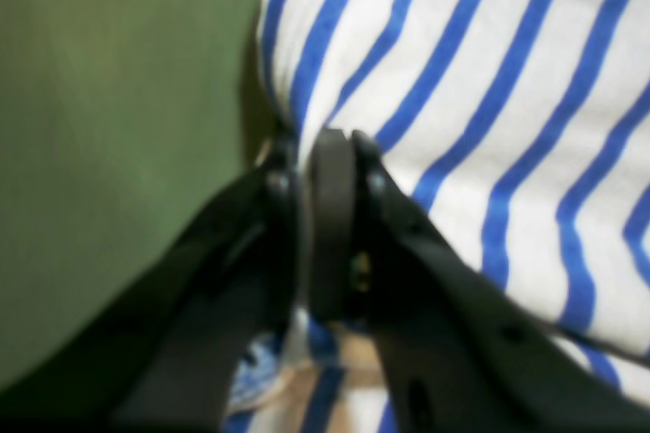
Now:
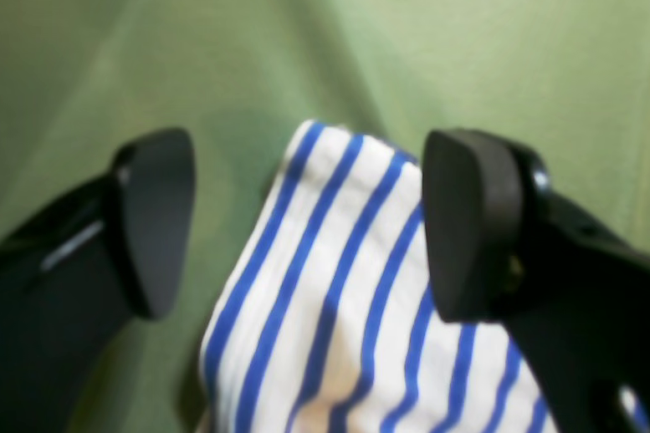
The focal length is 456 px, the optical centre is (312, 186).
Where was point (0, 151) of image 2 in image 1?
out of view
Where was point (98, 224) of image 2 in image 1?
on the gripper
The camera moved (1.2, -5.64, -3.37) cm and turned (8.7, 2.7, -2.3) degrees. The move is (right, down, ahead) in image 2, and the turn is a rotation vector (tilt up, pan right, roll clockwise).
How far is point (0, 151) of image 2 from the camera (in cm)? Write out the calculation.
Match in image 1: out of view, so can't triangulate
Depth ~ 17.9 cm
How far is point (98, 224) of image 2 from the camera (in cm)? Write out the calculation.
Match in image 1: it moves with the camera, so can't triangulate
Depth ~ 7.8 cm
